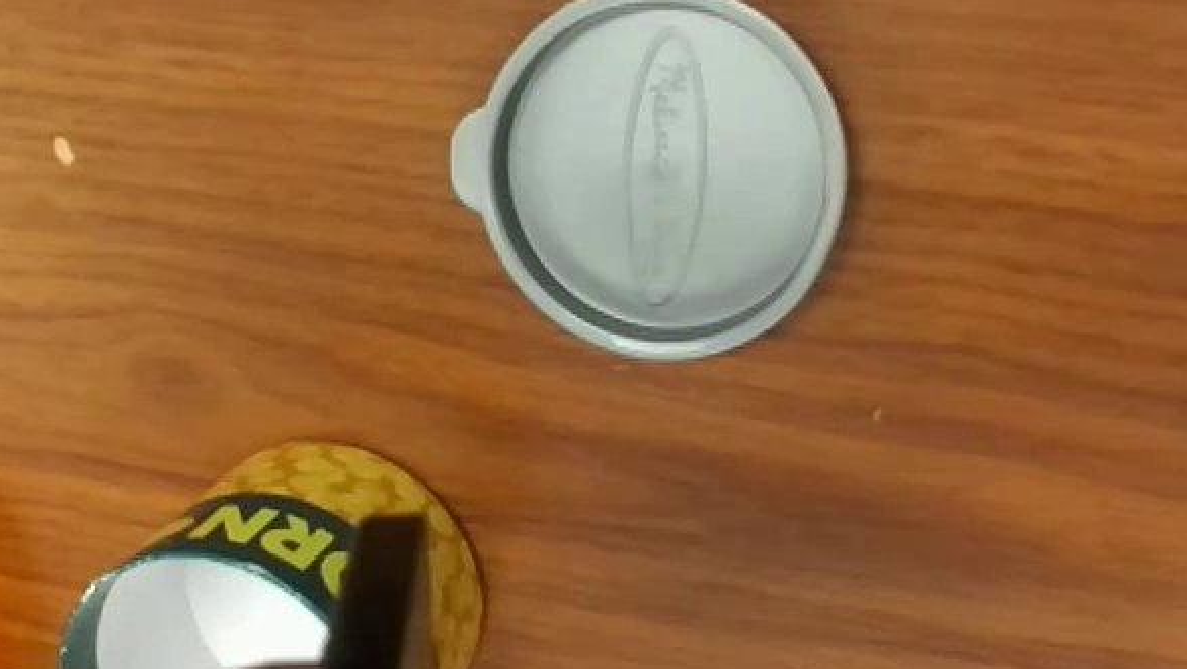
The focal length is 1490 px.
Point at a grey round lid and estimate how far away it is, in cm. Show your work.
Position in the image: (649, 146)
Endpoints: (528, 36), (795, 303)
Size in pixels = √((795 - 528)² + (303 - 36)²) = 378 px
Physical size ≈ 6.5 cm
Distance from the camera = focal length · physical size / size in pixels = 1490 · 6.5 / 378 = 25.6 cm
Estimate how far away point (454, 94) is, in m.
0.27
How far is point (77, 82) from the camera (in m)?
0.29
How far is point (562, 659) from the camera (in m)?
0.30
